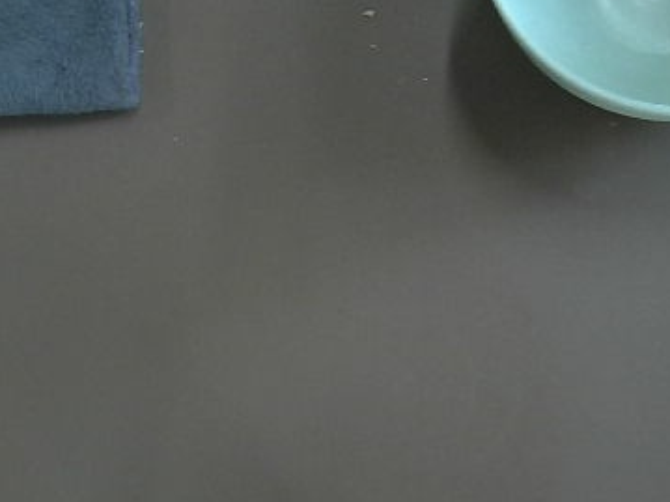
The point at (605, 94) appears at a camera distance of 267 mm.
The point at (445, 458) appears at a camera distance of 316 mm.
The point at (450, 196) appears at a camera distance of 328 mm.
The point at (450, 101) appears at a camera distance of 332 mm.
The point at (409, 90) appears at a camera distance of 336 mm.
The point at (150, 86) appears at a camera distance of 357 mm.
